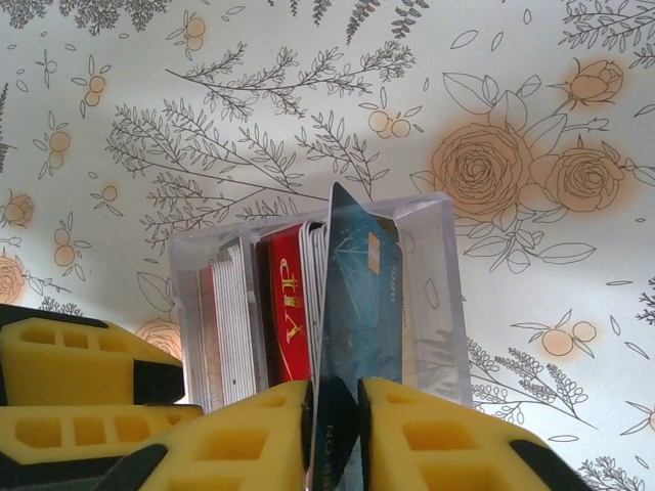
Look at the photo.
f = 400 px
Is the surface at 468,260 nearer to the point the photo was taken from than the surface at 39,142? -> yes
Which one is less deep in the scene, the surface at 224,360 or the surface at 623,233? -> The surface at 224,360 is in front.
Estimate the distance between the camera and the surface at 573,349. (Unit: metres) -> 0.160 metres or so.
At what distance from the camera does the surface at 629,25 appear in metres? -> I'd say 0.159 metres.
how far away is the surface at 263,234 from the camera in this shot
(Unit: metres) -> About 0.142 metres from the camera.
